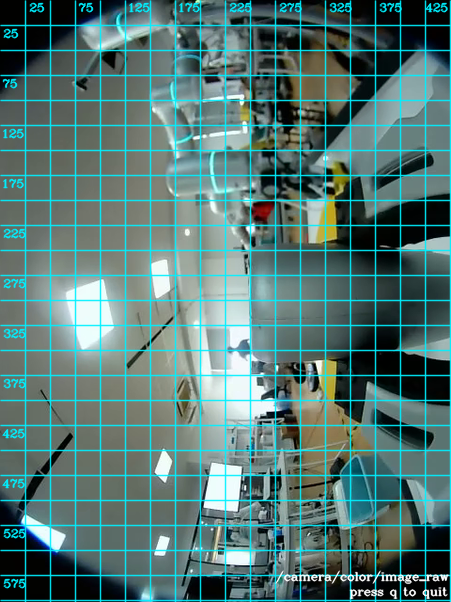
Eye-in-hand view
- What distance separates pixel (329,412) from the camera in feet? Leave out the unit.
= 6.8
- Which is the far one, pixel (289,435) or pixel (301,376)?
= pixel (289,435)
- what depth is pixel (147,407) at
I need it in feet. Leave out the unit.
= 8.3
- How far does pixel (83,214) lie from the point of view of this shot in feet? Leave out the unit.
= 5.0
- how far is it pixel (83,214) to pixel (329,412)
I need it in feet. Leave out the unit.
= 12.3
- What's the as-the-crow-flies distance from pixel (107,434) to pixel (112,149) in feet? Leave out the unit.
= 11.6
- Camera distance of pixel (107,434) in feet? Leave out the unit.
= 5.1
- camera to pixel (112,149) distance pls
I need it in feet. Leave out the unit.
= 5.6
